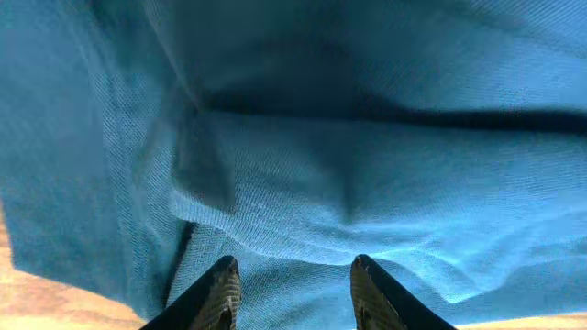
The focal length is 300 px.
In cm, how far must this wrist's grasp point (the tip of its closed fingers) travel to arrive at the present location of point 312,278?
6.7

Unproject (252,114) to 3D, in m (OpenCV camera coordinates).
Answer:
(-0.016, -0.019, 0.108)

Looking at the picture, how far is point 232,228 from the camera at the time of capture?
0.364ft

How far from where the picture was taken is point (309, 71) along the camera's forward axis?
0.336ft

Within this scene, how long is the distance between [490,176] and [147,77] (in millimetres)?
132

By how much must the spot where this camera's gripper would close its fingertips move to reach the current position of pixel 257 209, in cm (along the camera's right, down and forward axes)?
(-1.2, -1.9, 0.7)

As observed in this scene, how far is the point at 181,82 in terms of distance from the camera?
4.40 inches

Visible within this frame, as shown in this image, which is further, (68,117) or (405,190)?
(68,117)

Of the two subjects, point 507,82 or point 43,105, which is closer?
point 507,82

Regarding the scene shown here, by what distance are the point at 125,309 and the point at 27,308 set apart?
5.6cm

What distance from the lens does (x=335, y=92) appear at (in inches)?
4.06

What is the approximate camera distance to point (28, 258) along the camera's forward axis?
0.153 metres

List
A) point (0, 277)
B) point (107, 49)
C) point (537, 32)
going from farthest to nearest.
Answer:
point (0, 277), point (107, 49), point (537, 32)

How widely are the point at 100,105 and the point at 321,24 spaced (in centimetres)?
9.7

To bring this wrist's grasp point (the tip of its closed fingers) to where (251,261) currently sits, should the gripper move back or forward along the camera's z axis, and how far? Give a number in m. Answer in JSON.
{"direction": "forward", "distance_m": 0.054}

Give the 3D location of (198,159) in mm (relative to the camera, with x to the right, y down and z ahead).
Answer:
(-34, -2, 105)

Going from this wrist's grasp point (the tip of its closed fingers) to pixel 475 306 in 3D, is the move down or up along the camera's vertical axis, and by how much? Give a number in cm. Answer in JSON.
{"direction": "down", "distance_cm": 4.8}

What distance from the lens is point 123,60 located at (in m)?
0.114

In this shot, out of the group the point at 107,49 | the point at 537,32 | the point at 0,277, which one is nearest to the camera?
the point at 537,32

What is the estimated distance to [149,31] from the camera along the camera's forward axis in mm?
110

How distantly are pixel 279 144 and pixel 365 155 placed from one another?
29 mm

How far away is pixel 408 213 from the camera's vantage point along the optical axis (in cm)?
10.5

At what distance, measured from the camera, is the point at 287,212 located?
103mm

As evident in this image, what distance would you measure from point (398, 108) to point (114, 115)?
115 mm

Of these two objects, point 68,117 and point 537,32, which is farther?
point 68,117

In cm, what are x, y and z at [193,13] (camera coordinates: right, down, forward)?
(-3.5, -5.2, 10.0)

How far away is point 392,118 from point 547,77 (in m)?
0.051
